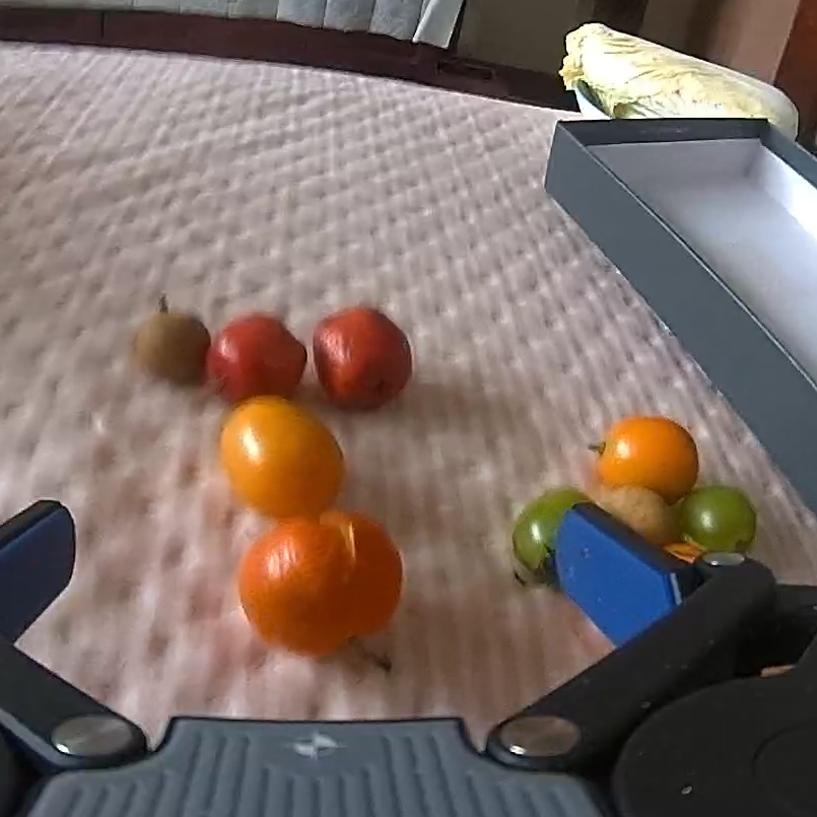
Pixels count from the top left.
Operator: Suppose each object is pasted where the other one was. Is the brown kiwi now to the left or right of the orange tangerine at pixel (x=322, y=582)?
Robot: right
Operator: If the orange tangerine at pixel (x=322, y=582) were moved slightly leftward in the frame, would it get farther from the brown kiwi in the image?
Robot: no
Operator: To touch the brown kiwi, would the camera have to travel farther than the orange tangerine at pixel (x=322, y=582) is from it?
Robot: yes
